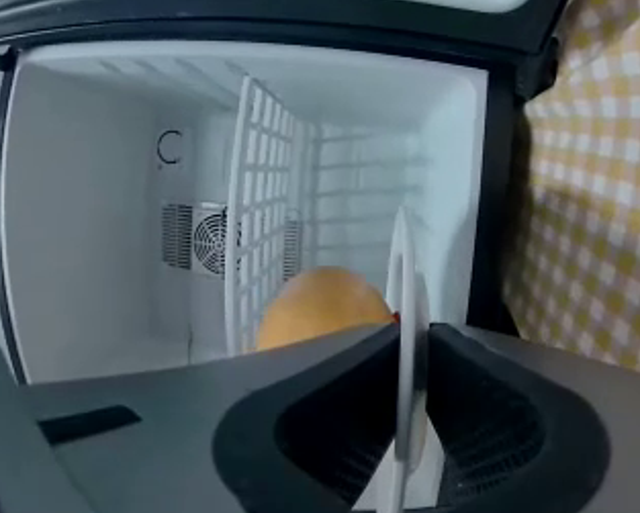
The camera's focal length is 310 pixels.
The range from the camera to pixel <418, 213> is 354 millimetres.
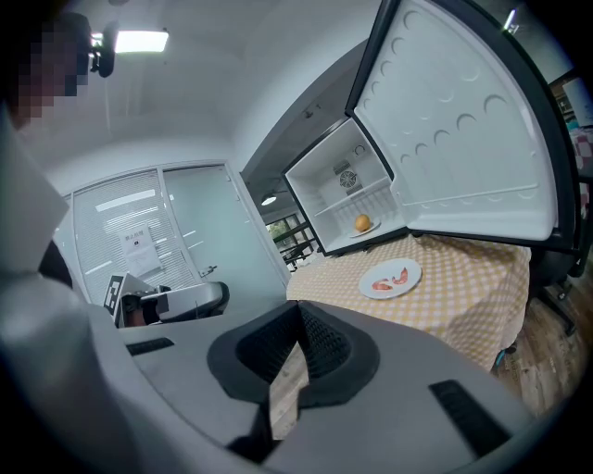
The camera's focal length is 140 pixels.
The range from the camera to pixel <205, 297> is 137 millimetres.
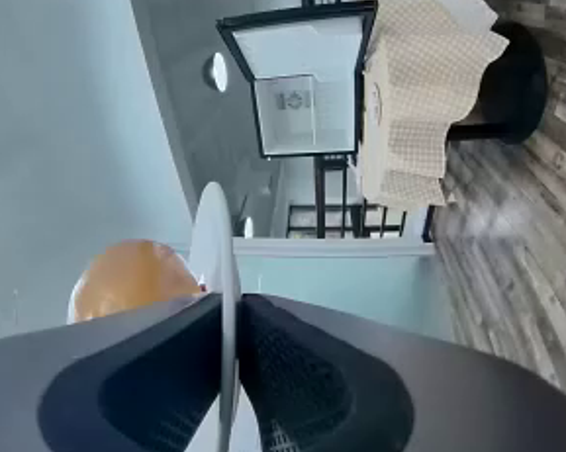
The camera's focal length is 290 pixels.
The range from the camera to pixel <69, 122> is 2180 millimetres.
